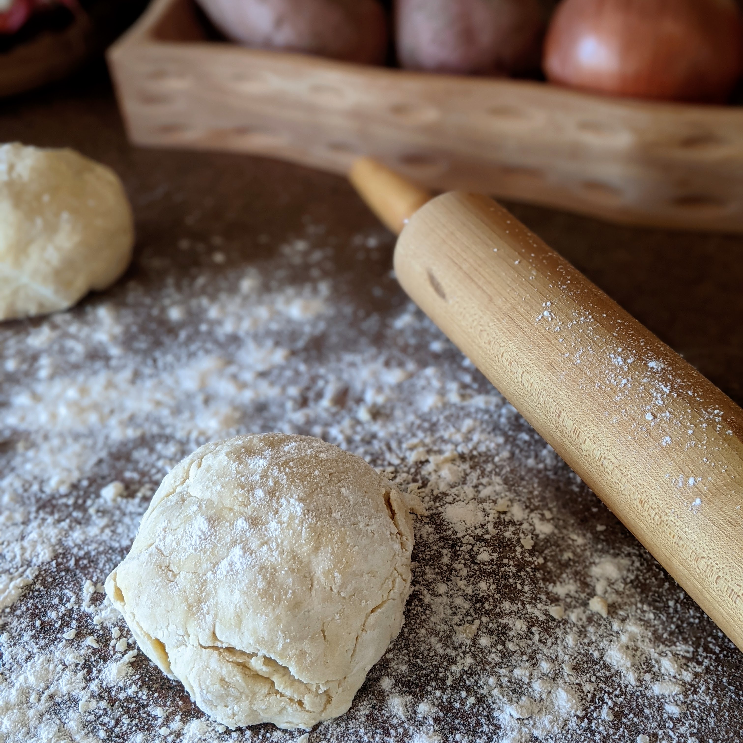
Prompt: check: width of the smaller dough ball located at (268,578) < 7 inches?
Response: yep

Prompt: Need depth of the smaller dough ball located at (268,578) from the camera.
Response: 15 inches

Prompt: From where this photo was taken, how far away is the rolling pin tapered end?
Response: 20 inches

